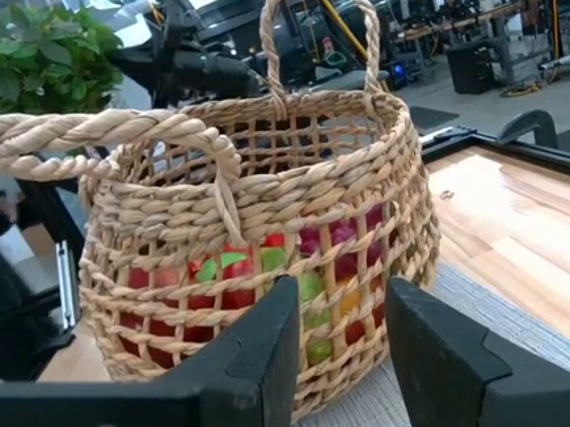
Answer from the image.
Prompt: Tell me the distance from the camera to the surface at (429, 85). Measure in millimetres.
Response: 5780 mm

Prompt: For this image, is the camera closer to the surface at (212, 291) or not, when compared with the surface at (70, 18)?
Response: Yes

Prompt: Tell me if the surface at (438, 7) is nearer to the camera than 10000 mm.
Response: Yes

